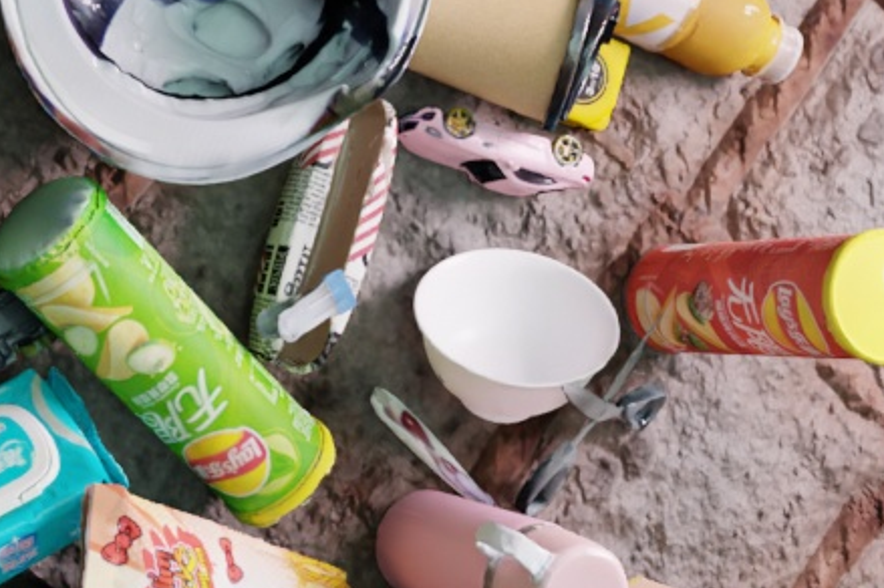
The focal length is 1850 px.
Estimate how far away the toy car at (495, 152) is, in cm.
108.6
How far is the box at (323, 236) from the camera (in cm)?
103.8
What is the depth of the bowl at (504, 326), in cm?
107.5
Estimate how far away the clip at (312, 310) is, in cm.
99.7
